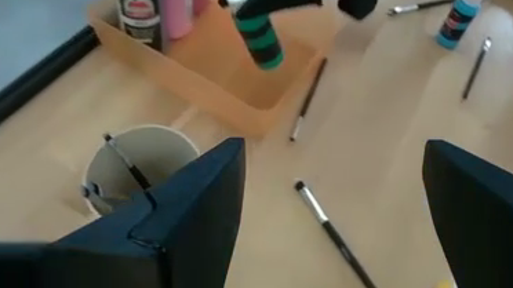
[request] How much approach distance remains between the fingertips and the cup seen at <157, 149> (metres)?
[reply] The fingertips would come level with the cup seen at <157, 149> after a forward move of 0.228 m.
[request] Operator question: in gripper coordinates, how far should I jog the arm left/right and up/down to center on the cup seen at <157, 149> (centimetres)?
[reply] To center the cup seen at <157, 149> on the tool axis, the gripper moves 12.2 cm left and 12.3 cm down.
